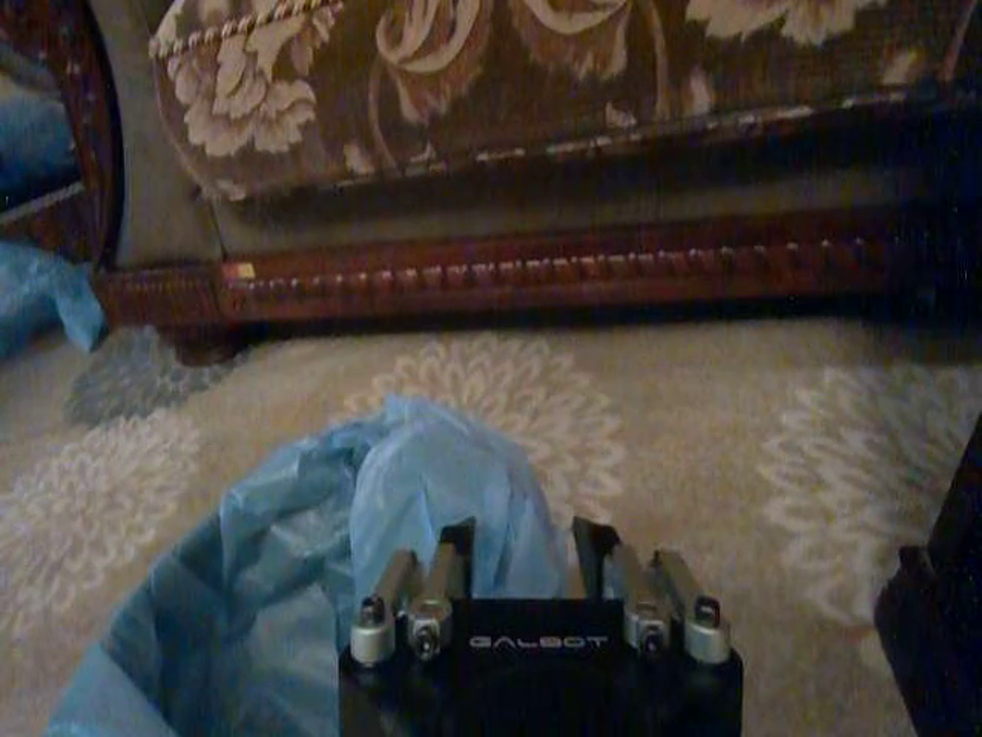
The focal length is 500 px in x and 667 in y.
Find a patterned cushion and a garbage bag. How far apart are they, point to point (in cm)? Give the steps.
Patterned cushion: pixel (295, 92), depth ≈ 58.8 cm
Garbage bag: pixel (42, 290), depth ≈ 101.8 cm
Gap across the image ≈ 70.8 cm
Depth gap = 101.8 − 58.8 = 43.0 cm
Straight-line distance = √(gap across the image² + depth gap²) = √(70.8² + 43.0²) = 82.8 cm
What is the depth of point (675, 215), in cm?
66.5
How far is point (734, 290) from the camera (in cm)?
67.9
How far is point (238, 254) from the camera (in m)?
0.797
